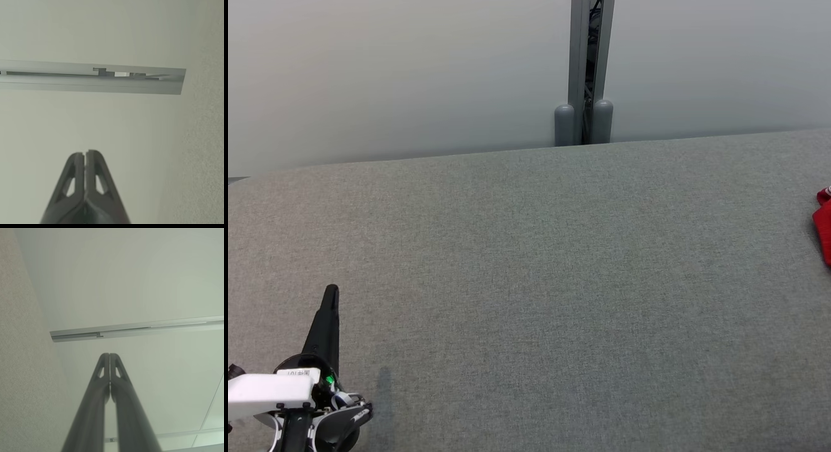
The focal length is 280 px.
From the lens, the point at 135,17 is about 717 millimetres away.
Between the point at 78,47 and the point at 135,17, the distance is 161 millimetres.
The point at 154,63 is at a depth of 762 millimetres.
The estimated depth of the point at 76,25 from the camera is 710 millimetres.
